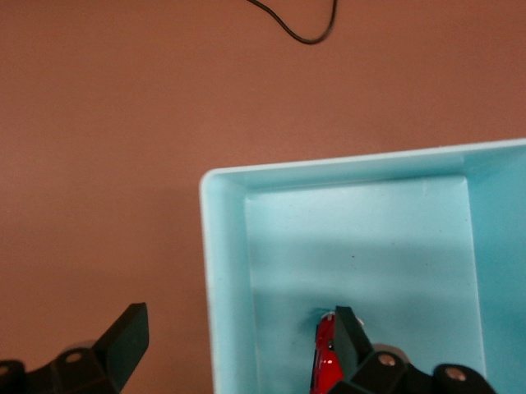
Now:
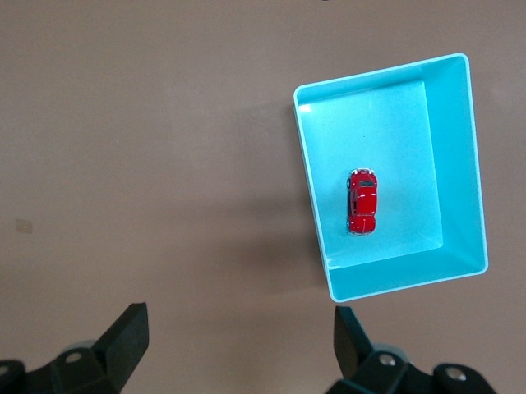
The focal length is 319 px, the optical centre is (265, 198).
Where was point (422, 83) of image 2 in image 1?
[463, 180]
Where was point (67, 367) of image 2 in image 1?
on the gripper
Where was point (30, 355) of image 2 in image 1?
out of view
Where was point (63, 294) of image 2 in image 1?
out of view
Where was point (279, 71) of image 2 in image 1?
[227, 139]
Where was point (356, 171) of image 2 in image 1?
[330, 316]
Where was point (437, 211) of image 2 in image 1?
out of view
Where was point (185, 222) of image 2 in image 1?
[66, 341]
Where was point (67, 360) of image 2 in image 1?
on the gripper
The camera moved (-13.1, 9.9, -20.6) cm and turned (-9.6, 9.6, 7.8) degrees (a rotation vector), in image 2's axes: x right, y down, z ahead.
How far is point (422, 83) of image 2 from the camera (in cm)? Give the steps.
In image 1: (463, 180)
Lens distortion: small
Without the rotation = (463, 180) rotated by (9.6, -9.6, -7.8) degrees = (392, 107)
Disparity in x = 392 − 422 = -30 px
Pixels from centre = 392 − 265 = 127 px
Depth = (focal length × move right − pixels from centre × move ahead) ÷ disparity = (319 × (-13.1) − 127 × (-20.6)) ÷ (-30) = (-4178.9 − (-2616.2)) ÷ (-30) = -1562.7 ÷ (-30) = 52.1 cm
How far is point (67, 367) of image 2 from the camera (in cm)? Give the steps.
In image 1: it moves with the camera, so can't triangulate
Depth by eye ≈ 10.1 cm
